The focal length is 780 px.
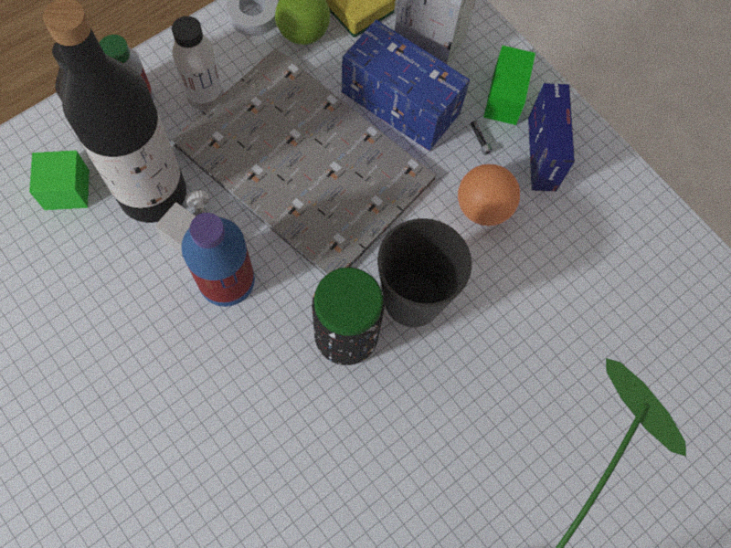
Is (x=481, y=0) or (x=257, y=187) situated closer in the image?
(x=257, y=187)

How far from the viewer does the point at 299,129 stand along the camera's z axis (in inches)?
34.86

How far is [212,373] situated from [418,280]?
23.6 centimetres

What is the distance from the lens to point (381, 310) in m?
0.716

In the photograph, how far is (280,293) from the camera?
32.73 inches

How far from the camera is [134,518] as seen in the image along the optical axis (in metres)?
0.749

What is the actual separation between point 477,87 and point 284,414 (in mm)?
444

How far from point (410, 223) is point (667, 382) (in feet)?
1.065

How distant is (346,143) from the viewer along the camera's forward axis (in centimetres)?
88.1

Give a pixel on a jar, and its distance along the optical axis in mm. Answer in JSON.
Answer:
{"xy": [347, 315], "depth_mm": 695}

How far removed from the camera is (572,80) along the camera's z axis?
6.657ft

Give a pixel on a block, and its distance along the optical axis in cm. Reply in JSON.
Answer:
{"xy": [509, 85], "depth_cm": 87.7}

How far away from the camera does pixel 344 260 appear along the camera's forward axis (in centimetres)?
83.4

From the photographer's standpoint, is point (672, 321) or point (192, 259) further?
point (672, 321)

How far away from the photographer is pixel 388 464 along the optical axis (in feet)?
2.544

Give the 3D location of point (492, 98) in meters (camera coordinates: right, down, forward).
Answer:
(0.142, -0.197, 0.874)

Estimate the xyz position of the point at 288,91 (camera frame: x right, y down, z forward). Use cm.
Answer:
(-8.9, -21.0, 90.2)

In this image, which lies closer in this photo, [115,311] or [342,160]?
[115,311]

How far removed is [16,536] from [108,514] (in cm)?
8.6

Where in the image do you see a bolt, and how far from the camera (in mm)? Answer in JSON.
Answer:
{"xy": [197, 201], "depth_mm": 846}

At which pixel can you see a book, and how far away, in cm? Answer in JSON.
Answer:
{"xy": [304, 163], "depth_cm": 87.1}
